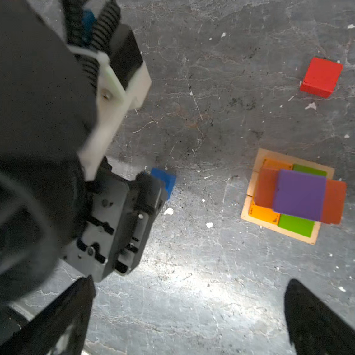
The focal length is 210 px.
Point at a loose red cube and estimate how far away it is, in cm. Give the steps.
Position in the image: (320, 77)
Opposite edges: (307, 71), (336, 83)
Apparent size = sqrt((336 - 307)^2 + (83 - 71)^2) = 31 px
Physical size: about 3.1 cm
Depth = focal length * physical size / apparent size = 210 * 3.1 / 31 = 21.0 cm
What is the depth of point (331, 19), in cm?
23.2
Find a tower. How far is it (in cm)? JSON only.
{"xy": [292, 196], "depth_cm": 14.7}
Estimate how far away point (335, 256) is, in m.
0.21
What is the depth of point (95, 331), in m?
0.27
